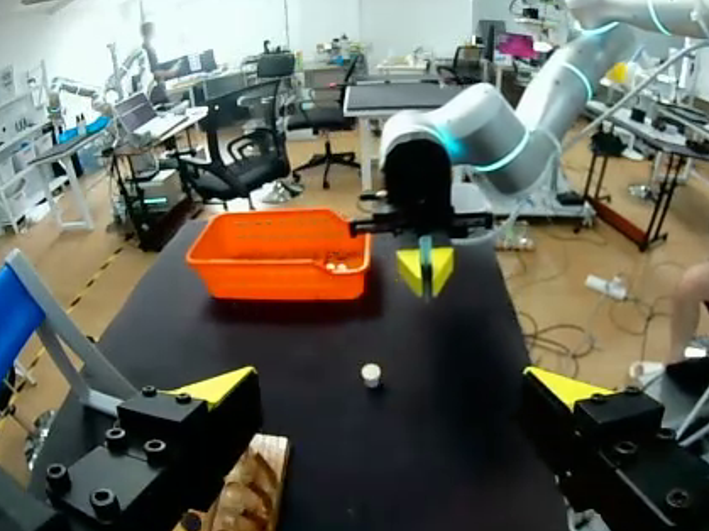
How far from the camera would you say point (202,284) is? Approx. 0.62 m.
How far from the camera would you say point (242,217) is? Approx. 0.63 m.
How far from the camera would you say point (660,249) is? Approx. 1.75 m.
How far from the camera would you say point (291,394) is? Approx. 0.44 m.
How far from the camera would you say point (518,73) is? Approx. 3.79 m.
How far from the camera would you say point (229,0) is? Approx. 4.02 m.
I need the actual distance from point (339,151) to point (518,73), not the on-screen one. Approx. 2.70 m.
